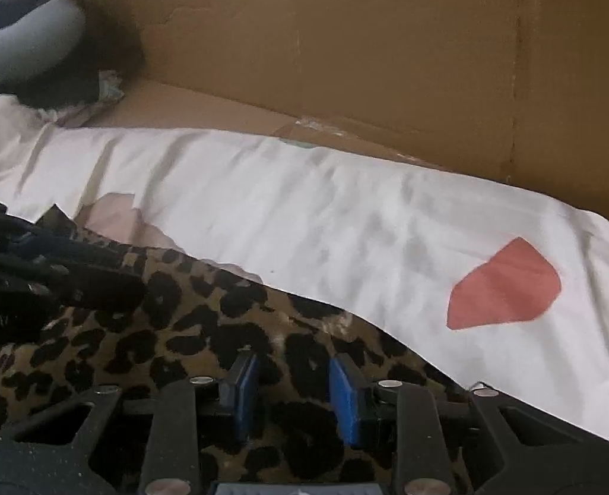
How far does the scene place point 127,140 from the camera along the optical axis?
1.274ft

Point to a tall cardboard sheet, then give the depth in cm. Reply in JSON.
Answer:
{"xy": [424, 33], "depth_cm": 27.5}

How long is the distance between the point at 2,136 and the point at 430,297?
1.539ft

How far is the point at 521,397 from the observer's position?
18.1cm

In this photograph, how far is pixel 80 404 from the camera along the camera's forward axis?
0.253ft

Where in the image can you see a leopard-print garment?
(200, 318)

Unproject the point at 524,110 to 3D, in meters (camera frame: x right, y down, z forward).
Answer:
(0.145, -0.091, 0.257)

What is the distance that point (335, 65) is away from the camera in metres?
0.35

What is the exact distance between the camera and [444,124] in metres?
0.31

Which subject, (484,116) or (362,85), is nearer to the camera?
(484,116)

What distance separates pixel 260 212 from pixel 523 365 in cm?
19.2

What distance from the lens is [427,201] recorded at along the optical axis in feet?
0.94

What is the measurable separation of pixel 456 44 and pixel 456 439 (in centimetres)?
26.3

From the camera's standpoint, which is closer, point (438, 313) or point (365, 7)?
point (438, 313)

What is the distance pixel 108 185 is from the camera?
342 millimetres

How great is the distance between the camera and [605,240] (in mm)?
231

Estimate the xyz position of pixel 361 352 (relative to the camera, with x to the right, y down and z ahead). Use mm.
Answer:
(20, 37, 154)

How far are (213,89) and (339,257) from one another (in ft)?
1.06

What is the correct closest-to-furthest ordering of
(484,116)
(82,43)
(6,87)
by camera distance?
(484,116), (6,87), (82,43)

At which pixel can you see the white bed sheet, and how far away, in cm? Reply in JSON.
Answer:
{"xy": [365, 223], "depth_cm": 28.1}
